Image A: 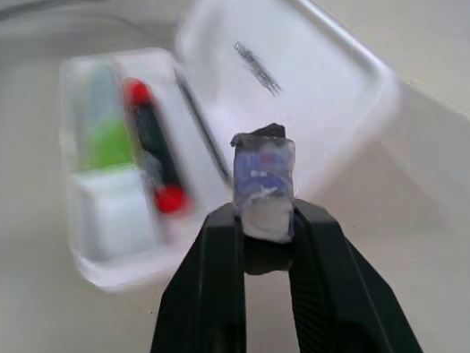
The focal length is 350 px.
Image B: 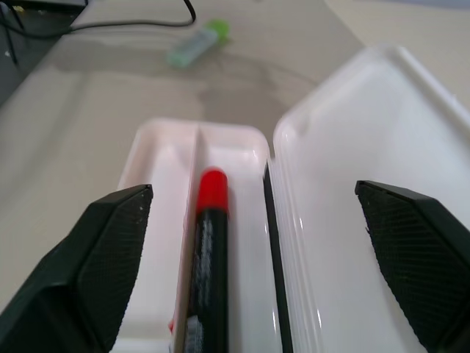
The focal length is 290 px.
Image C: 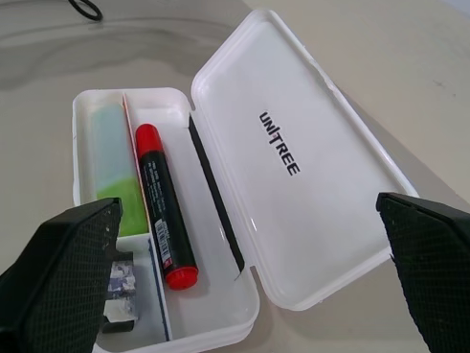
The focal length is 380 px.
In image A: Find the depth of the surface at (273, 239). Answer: 3.2 in
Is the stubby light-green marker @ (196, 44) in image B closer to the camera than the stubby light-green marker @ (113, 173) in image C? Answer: no
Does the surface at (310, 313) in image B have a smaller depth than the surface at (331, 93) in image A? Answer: yes
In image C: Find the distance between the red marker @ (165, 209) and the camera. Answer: 9.1 in
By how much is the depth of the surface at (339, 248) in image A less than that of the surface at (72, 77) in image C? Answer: 9.6 in
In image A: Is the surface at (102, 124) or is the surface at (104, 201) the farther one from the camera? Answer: the surface at (102, 124)
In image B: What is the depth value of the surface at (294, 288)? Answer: 5.5 in
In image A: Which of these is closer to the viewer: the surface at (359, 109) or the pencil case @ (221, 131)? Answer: the surface at (359, 109)
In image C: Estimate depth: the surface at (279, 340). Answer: 8.0 in
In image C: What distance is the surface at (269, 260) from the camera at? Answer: 8.3 in
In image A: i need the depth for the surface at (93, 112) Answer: 9.9 in
